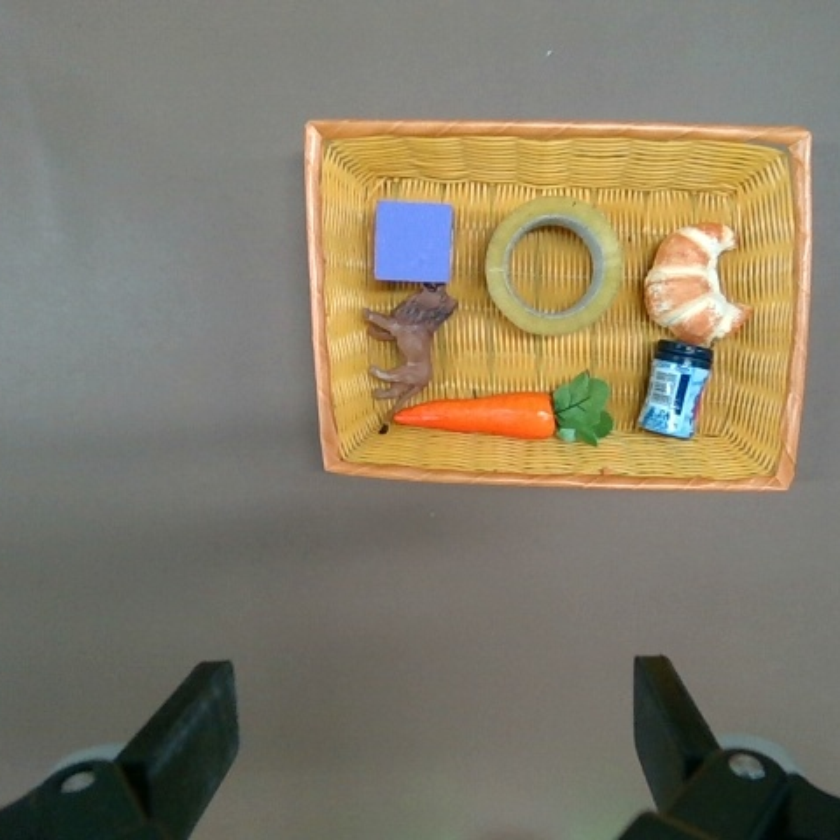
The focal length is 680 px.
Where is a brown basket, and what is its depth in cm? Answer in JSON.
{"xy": [658, 179], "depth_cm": 56.1}
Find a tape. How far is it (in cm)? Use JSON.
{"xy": [553, 210], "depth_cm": 54.2}
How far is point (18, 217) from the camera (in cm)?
60.9
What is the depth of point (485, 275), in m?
0.591
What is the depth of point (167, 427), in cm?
62.6
